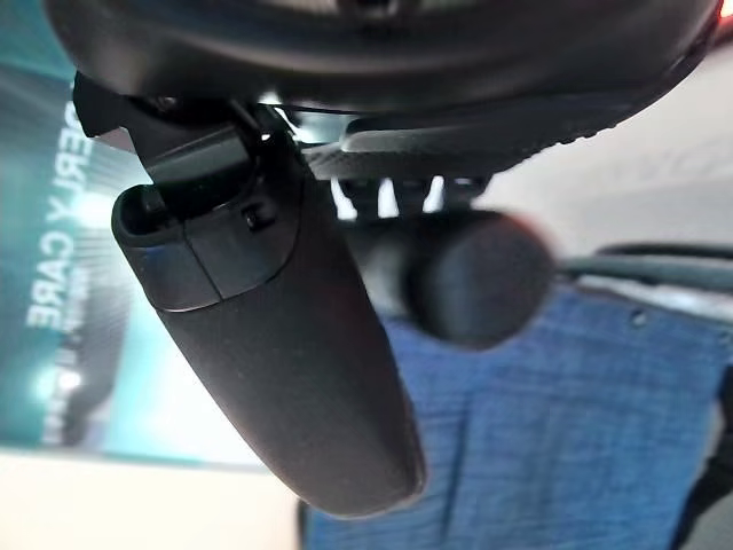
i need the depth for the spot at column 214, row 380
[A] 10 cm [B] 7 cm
[B] 7 cm
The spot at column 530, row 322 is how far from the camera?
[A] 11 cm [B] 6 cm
[A] 11 cm
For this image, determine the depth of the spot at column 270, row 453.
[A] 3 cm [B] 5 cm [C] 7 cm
[C] 7 cm
